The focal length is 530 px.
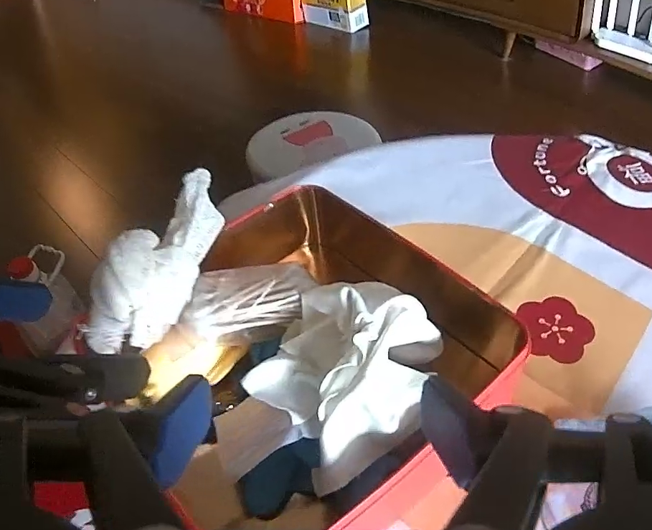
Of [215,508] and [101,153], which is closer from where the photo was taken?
[215,508]

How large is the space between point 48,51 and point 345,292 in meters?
2.78

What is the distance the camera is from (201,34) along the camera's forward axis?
2.15 m

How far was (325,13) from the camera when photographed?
6.402 ft

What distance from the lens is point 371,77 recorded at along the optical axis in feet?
5.53

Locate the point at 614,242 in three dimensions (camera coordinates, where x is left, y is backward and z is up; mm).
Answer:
(-225, -374, 18)

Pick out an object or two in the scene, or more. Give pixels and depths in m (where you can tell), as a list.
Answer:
- clear plastic bag (252, 300)
- red tin (511, 368): 0.234 m
- white towel (159, 267): 0.254 m

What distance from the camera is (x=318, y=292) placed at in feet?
0.86

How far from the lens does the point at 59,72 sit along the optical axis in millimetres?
2109

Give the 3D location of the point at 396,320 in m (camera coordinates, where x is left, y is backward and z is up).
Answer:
(-0.032, -0.242, -0.025)

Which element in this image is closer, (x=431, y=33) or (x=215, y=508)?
(x=215, y=508)

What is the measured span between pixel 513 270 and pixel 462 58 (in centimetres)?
160.4

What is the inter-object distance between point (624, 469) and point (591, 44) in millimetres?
1762

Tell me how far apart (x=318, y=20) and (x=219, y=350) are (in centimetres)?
200.9

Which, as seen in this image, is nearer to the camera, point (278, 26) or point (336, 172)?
point (336, 172)

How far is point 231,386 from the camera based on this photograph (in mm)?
278

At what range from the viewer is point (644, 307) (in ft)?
1.07

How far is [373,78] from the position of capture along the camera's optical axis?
5.495 feet
